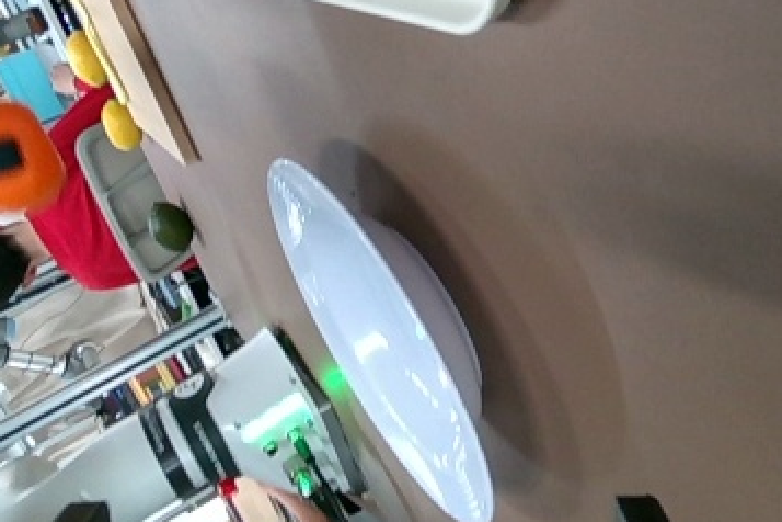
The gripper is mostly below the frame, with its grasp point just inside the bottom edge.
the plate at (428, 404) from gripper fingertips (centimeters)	32.7
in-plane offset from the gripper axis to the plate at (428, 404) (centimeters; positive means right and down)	[1.8, 9.4]
